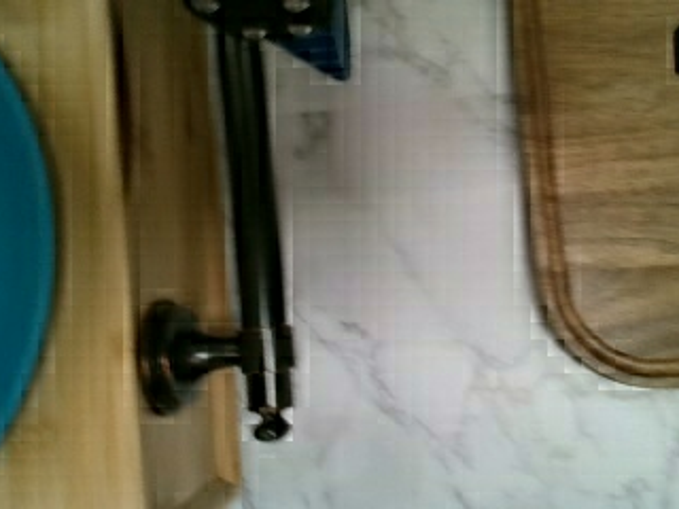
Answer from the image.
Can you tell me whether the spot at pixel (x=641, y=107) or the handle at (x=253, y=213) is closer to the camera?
The handle at (x=253, y=213).
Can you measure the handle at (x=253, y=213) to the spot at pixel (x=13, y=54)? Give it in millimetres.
114 mm.
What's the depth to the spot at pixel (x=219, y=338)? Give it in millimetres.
297 mm.
